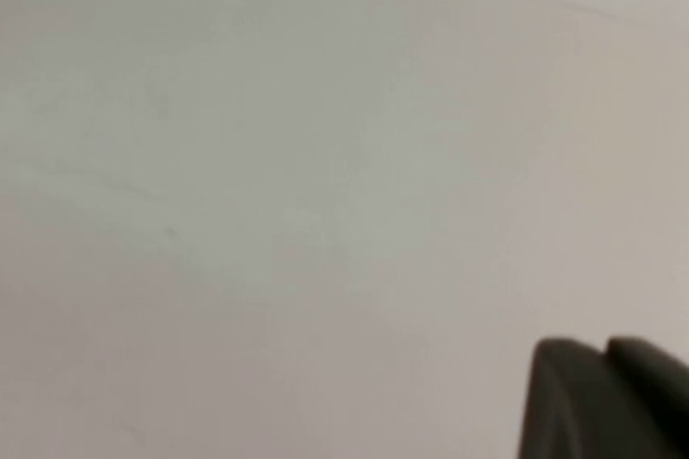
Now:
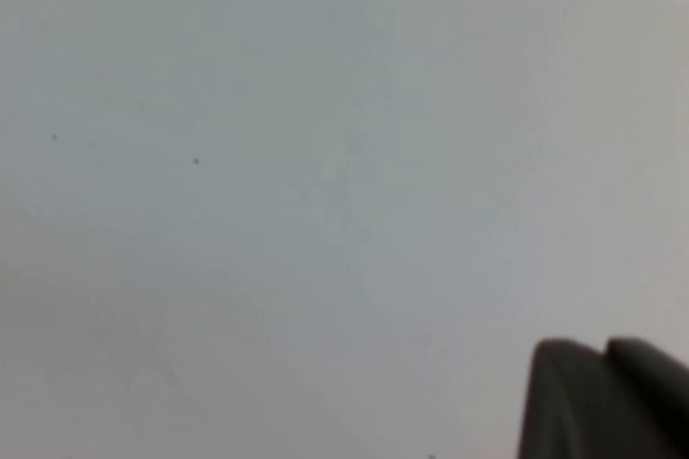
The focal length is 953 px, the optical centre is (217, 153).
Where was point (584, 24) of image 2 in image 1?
[554, 70]
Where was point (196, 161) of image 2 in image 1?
[186, 234]
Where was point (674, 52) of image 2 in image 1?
[641, 93]
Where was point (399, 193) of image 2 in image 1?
[376, 252]
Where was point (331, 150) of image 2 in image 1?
[312, 215]
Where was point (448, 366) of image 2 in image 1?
[421, 419]
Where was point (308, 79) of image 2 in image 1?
[289, 145]
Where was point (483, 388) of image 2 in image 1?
[453, 439]
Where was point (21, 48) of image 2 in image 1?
[22, 134]
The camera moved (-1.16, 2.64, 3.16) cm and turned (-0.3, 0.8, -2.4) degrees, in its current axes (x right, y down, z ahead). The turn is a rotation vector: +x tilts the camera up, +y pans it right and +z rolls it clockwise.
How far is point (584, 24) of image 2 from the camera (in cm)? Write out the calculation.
In image 1: (554, 70)
Lens distortion: small
With the camera's turn undone = (554, 70) rotated by (0.3, -0.8, 2.4) degrees = (543, 79)
Disparity in y = 79 − 24 = 55 px
Pixels from centre = 79 − 153 = -74 px
Depth = (focal length × move down − pixels from centre × move ahead) / disparity = (953 × 2.64 − (-74) × 3.16) / 55 = (2515.92 − (-233.84)) / 55 = 2749.76 / 55 = 50.0 cm
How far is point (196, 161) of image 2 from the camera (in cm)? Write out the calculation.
In image 1: (186, 234)
Lens distortion: small
With the camera's turn undone = (186, 234) rotated by (0.3, -0.8, 2.4) degrees = (169, 227)
Disparity in y = 227 − 161 = 66 px
Pixels from centre = 227 − 153 = 74 px
Depth = (focal length × move down − pixels from centre × move ahead) / disparity = (953 × 2.64 − 74 × 3.16) / 66 = (2515.92 − 233.84) / 66 = 2282.08 / 66 = 34.6 cm
